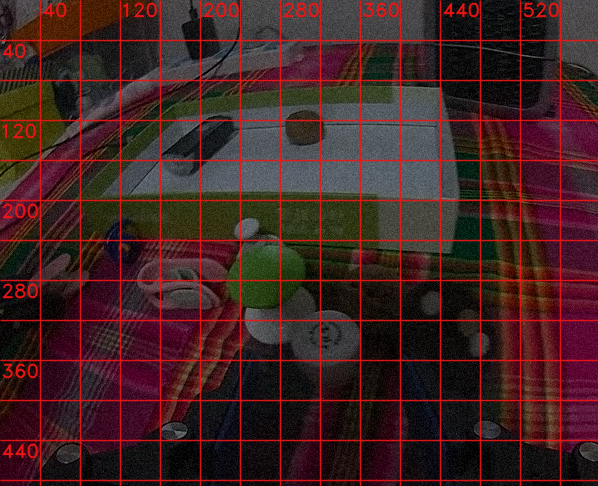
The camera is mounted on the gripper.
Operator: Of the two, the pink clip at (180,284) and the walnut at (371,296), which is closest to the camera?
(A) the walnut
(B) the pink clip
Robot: A
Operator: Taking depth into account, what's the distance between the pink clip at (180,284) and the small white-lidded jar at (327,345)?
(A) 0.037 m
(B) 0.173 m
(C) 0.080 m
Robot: C
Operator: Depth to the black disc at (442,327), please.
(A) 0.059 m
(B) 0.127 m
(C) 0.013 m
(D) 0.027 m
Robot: B
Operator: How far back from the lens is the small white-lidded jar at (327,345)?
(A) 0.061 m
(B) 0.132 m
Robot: B
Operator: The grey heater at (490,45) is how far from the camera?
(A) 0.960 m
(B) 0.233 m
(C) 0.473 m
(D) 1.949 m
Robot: B
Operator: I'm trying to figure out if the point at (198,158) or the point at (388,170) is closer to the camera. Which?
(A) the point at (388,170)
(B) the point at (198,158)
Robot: A
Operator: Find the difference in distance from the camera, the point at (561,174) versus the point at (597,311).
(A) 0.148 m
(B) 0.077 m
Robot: B
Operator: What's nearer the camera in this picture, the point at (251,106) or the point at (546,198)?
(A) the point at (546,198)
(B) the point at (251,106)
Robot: A
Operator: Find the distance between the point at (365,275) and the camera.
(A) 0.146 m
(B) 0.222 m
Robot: A
